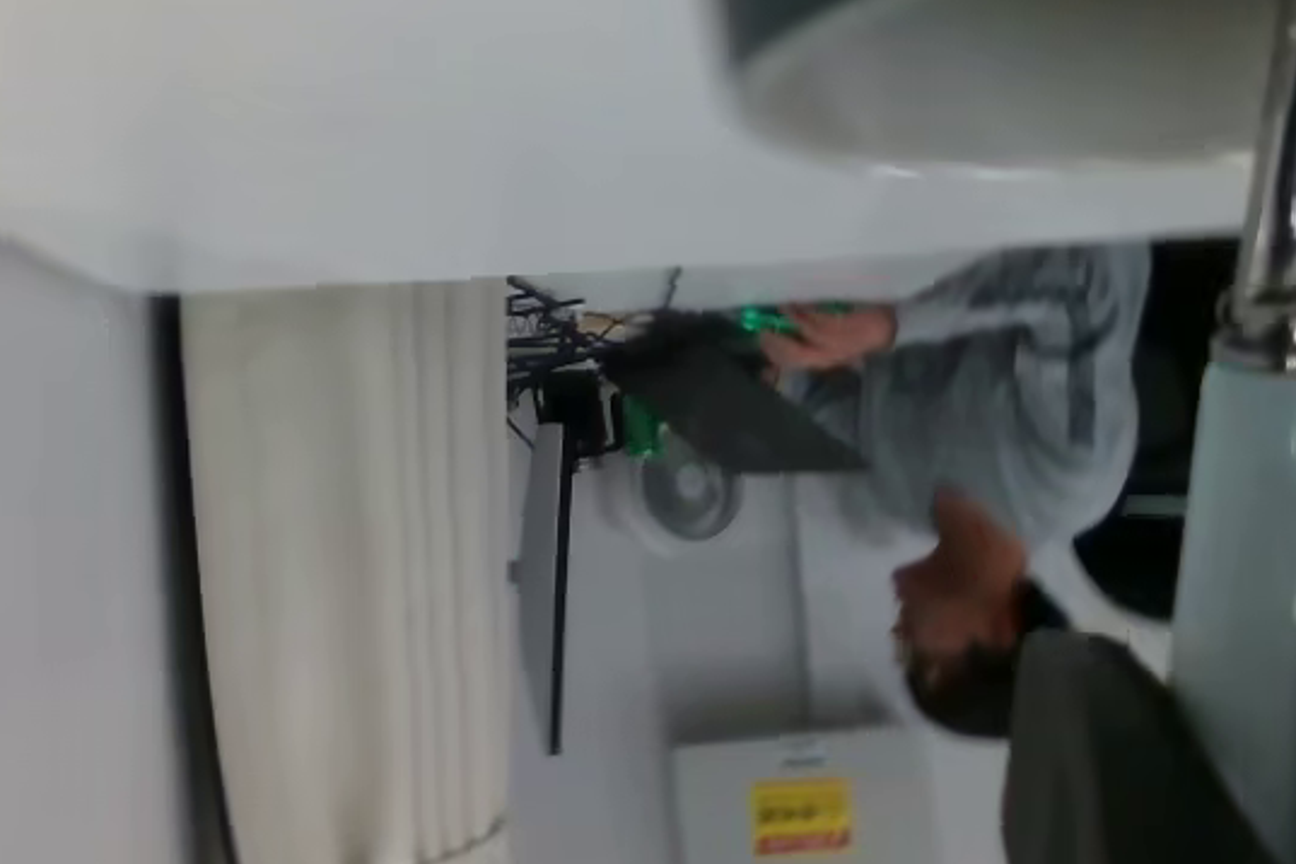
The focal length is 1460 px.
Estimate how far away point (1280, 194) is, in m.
0.104
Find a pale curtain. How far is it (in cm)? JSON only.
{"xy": [348, 590], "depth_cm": 80.8}
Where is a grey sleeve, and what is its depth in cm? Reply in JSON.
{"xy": [988, 399], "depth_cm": 187.6}
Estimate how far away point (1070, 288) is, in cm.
172.0
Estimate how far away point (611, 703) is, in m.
3.045
